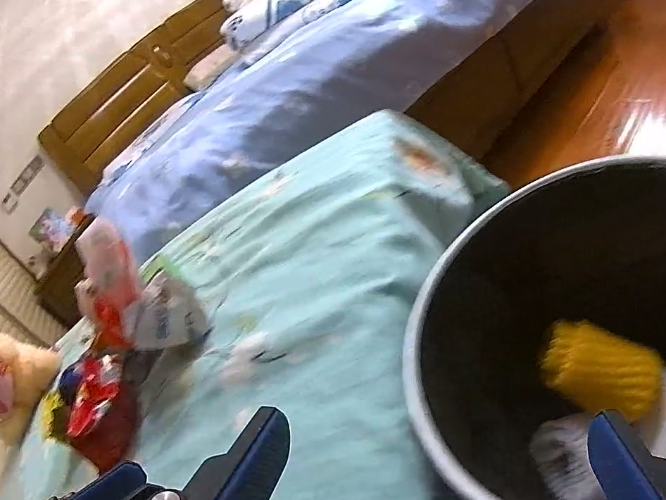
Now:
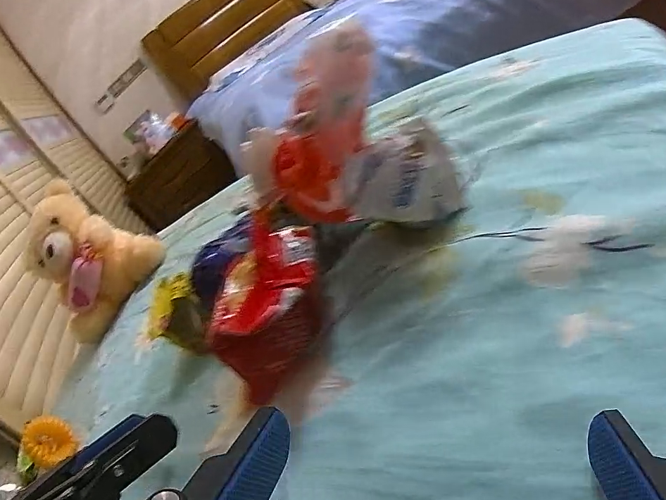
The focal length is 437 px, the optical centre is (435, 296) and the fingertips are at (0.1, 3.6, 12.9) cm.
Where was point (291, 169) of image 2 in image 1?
[103, 312]
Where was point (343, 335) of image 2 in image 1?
[144, 429]
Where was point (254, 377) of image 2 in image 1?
[101, 464]
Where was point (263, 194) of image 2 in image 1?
[95, 328]
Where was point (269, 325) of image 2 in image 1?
[95, 428]
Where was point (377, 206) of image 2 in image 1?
[147, 340]
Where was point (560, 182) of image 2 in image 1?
[260, 304]
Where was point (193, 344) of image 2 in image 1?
[73, 441]
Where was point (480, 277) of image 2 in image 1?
[201, 387]
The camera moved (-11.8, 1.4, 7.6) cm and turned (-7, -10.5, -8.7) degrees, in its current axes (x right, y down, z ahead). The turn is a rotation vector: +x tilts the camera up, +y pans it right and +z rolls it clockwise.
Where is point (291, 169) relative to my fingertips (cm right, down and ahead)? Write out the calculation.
Match in image 1: (103, 312)
Lens distortion: too large to triangulate
Estimated depth ≈ 22.5 cm
Right of the camera ≈ -8.0 cm
Down from the camera ≈ -7.0 cm
From the fingertips = (right, down, depth) - fingertips = (-8.0, -7.0, 22.5) - (0.1, 3.6, 12.9) = (-8.1, -10.6, 9.6) cm
Between the fingers? no
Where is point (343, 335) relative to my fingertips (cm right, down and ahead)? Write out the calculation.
Match in image 1: (144, 429)
Lens distortion: too large to triangulate
Estimated depth ≈ 21.2 cm
Right of the camera = (x - centre x) * depth / focal length = (343 - 435) * 21.2 / 437 = -4.5 cm
Down from the camera = (y - centre y) * depth / focal length = (335 - 296) * 21.2 / 437 = 1.9 cm
From the fingertips = (right, down, depth) - fingertips = (-4.5, 1.9, 21.2) - (0.1, 3.6, 12.9) = (-4.6, -1.7, 8.3) cm
Between the fingers? no
